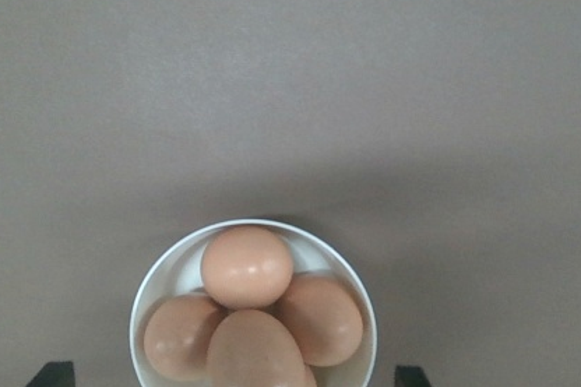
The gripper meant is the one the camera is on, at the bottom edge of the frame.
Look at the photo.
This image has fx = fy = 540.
Q: Identify whether the bowl at (x=150, y=382) is left or right of the gripper in the image.
A: left
Q: Euclidean distance, fingertips → the eggs at (x=247, y=264)?
A: about 9.2cm
Q: Which vertical way does the arm shift, in its camera's picture, to aim straight at the bowl at (x=150, y=382)?
A: down
Q: How far in front of the tool tip does the bowl at (x=150, y=382) sit along the approach axis, ignoring sideways offset?
A: about 9.7cm
